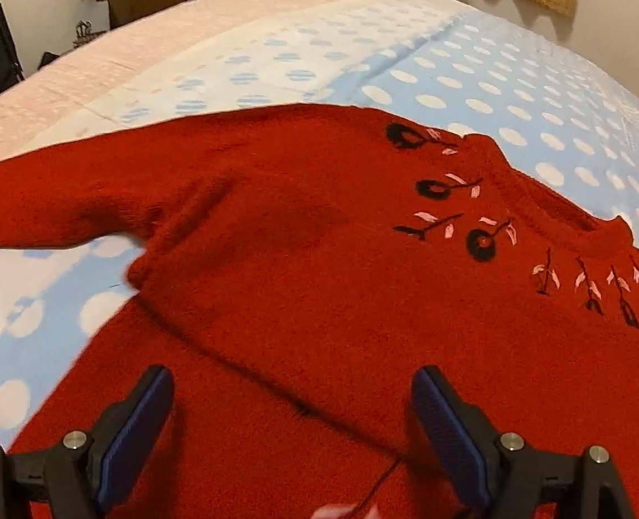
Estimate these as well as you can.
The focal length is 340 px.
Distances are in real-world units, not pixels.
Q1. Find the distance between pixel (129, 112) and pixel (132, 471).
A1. Around 32.5 cm.

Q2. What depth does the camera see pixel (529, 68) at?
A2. I'd say 44.6 cm.

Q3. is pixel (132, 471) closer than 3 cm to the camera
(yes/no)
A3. no

